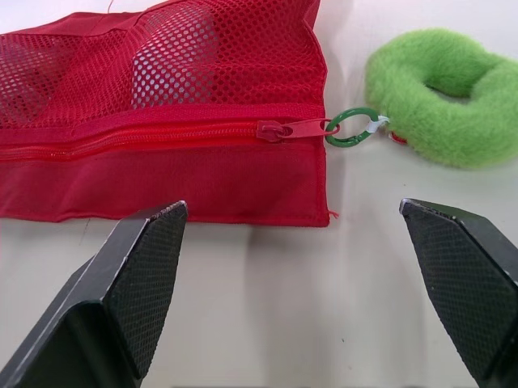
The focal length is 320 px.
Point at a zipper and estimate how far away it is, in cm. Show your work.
Pixel: (154, 137)
Edges: (167, 124), (169, 147)
Span in pixels = sqrt((169 - 167)^2 + (147 - 124)^2) = 23 px
Physical span: about 1.1 cm
Depth = focal length * physical span / span in pixels = 320 * 1.1 / 23 = 15.3 cm
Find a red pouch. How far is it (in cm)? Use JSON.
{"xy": [132, 112], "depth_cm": 15.1}
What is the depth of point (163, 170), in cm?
14.3
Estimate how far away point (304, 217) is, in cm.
12.5
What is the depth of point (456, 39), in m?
0.136
